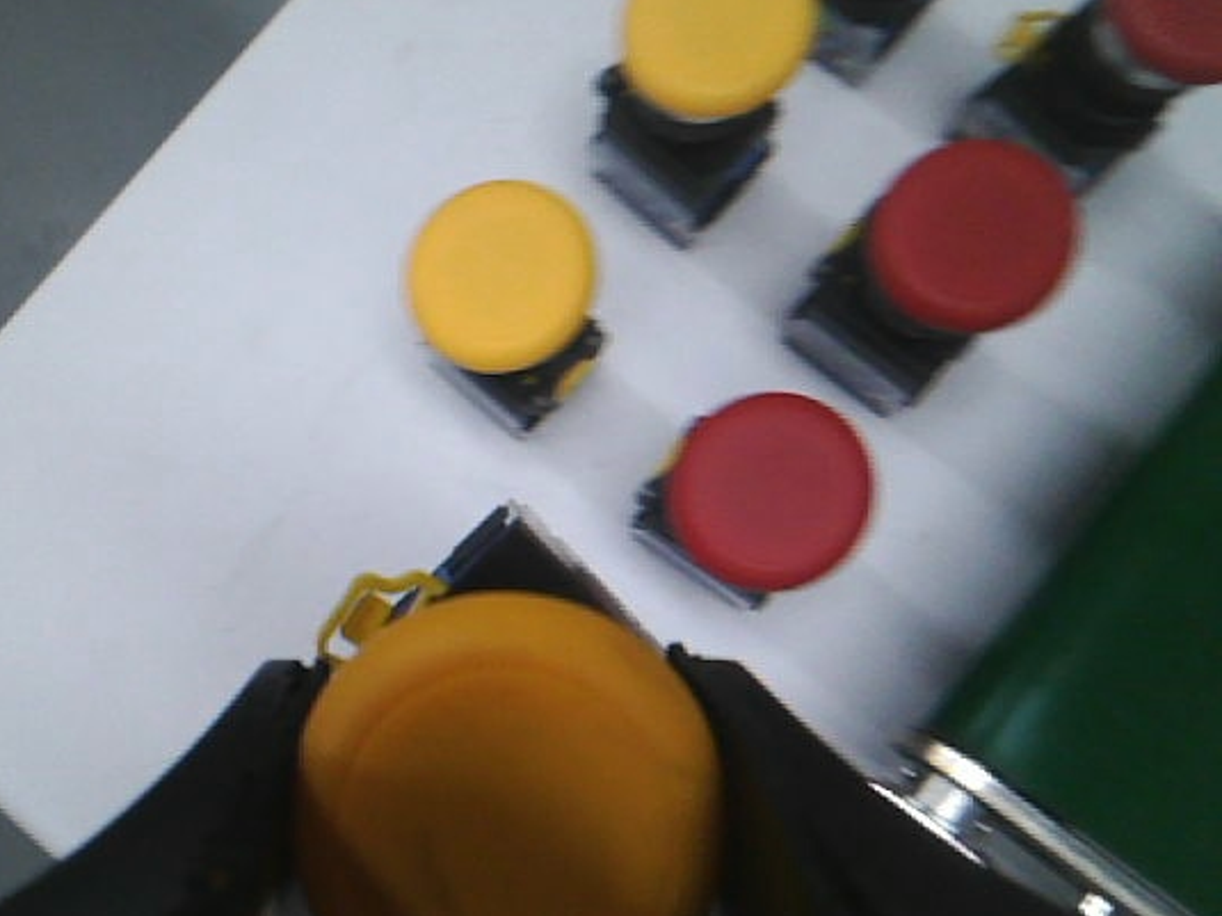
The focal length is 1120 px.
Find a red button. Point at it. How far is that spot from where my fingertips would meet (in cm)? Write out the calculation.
Where the fingertips would meet: pixel (489, 801), depth ≈ 11.6 cm
Red button: pixel (768, 487), depth ≈ 21.0 cm
Forward = object depth - fingertip depth = 21.0 - 11.6 = 9.4 cm
Right of the fingertips ≈ 5.2 cm
Down from the fingertips ≈ -3.2 cm
Distance = √(forward² + right² + down²) = √(9.4² + 5.2² + (-3.2)²) = 11.2 cm
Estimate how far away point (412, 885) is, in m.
0.094
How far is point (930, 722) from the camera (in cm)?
21.6
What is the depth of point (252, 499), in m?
0.293
